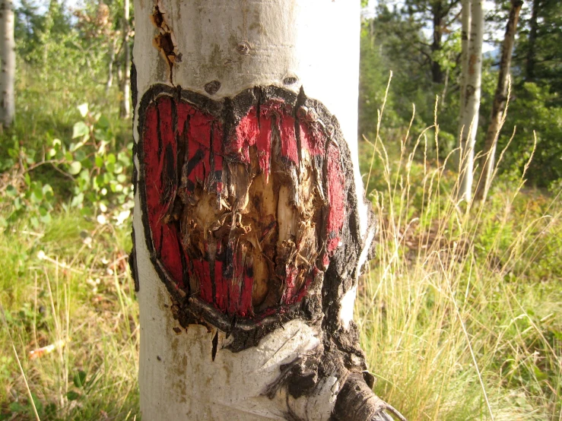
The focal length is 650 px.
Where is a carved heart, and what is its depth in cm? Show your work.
Pixel: (241, 197)
Edges: (204, 96), (277, 311)
Span in the image = √((277 - 204)² + (311 - 96)²) = 227 px
Real span ≈ 22.0 cm
Depth = focal length · real span / span in the image = 650 · 22.0 / 227 = 63.0 cm
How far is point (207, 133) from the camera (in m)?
0.61
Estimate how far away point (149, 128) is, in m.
0.65
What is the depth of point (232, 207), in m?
0.61
